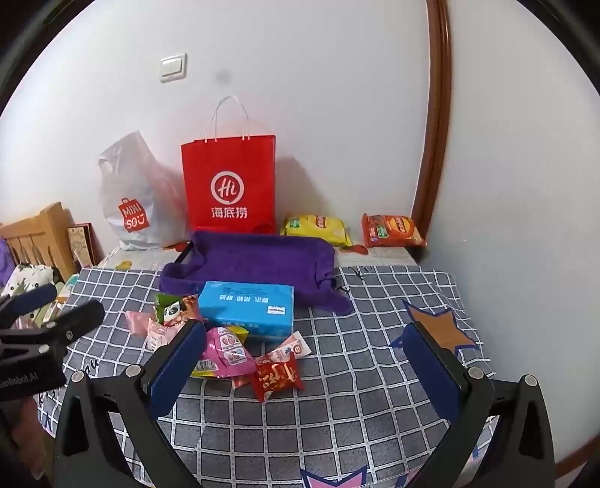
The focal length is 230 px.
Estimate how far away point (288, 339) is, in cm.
32.4
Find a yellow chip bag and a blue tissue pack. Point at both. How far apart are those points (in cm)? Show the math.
Yellow chip bag: pixel (330, 229), depth ~ 61.8 cm
Blue tissue pack: pixel (263, 309), depth ~ 33.3 cm
Offset in the image plane ~ 19.8 cm
Depth offset = 61.8 - 33.3 = 28.5 cm
Straight-line distance = sqrt(offset in the image plane**2 + depth offset**2) = sqrt(19.8**2 + 28.5**2) = 34.7 cm
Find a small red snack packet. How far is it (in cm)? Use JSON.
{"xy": [272, 377], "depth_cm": 26.8}
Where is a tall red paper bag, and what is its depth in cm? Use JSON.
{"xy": [228, 173], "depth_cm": 49.8}
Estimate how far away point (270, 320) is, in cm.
31.9
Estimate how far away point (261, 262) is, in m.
0.522
